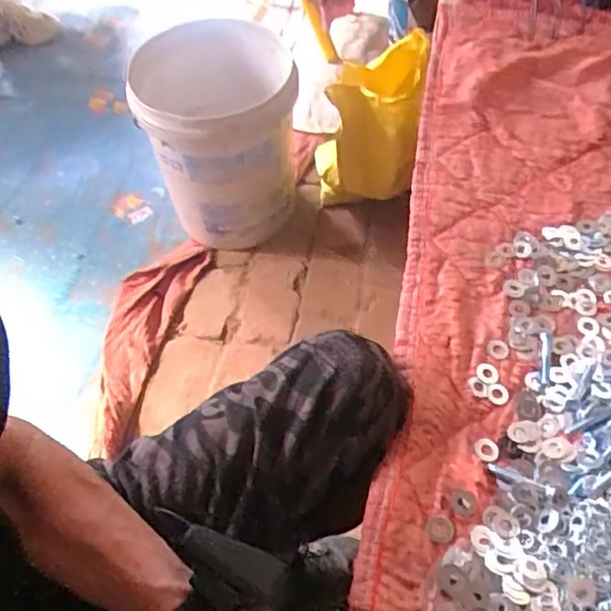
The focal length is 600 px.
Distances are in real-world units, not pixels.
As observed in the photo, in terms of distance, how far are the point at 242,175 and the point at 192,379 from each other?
14.11 inches

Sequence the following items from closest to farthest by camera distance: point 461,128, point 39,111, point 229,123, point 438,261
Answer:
1. point 438,261
2. point 461,128
3. point 229,123
4. point 39,111

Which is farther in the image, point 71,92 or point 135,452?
point 71,92

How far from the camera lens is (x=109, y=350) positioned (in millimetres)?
1070

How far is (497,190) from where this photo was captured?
27.02 inches

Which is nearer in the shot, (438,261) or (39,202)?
(438,261)

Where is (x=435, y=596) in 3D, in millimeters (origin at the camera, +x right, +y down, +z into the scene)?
(101, 227, 471)

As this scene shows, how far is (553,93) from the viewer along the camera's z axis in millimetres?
738

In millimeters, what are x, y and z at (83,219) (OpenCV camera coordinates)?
(-433, -167, 1179)

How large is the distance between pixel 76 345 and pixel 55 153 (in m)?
0.42

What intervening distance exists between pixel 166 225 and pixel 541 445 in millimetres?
889

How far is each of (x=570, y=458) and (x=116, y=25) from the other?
4.249ft

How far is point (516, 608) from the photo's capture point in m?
0.46

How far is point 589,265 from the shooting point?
63.7 centimetres

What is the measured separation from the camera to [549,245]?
0.65 meters

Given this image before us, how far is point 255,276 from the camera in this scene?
1159 millimetres

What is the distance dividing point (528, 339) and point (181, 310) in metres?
0.69

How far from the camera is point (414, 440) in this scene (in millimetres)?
526

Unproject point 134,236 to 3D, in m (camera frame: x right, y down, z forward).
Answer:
(-0.331, -0.135, 1.170)

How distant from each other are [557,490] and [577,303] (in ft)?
0.67

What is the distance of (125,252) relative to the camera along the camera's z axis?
115.1 centimetres

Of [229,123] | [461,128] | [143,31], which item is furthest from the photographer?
[143,31]

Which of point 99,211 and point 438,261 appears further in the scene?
point 99,211
